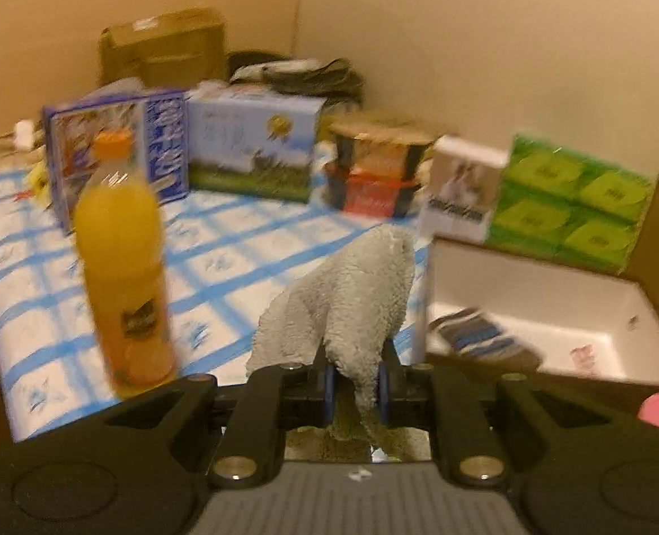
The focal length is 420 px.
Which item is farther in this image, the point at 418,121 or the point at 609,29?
the point at 418,121

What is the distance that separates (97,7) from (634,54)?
1675mm

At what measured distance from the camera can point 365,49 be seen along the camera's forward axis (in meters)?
1.474

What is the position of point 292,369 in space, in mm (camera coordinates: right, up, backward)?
(-10, -26, -106)

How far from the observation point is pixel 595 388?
33.6 cm

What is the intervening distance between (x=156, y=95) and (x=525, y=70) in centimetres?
104.3

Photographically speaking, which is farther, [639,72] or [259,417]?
[639,72]

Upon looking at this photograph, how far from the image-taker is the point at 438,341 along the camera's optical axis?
534 mm

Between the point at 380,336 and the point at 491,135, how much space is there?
1310 millimetres

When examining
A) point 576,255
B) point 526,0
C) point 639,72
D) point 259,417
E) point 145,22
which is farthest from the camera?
point 145,22

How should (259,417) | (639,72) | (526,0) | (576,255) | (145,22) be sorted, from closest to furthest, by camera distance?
1. (259,417)
2. (576,255)
3. (639,72)
4. (526,0)
5. (145,22)

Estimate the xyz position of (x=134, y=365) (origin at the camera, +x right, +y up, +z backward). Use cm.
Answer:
(-19.2, -9.7, -37.5)

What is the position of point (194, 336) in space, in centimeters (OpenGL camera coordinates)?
(-17.1, -8.7, -50.7)

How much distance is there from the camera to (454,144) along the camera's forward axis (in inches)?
29.05

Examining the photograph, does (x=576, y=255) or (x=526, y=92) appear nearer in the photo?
(x=576, y=255)

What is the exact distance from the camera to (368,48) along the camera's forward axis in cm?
146.2

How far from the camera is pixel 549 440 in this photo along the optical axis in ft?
0.203

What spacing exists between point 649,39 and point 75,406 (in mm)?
1431

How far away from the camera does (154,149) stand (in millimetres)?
731

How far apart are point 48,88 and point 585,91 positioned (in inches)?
66.16

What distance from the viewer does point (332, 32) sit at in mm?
1557

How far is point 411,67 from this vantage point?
53.69 inches

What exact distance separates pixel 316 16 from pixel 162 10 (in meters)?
0.682
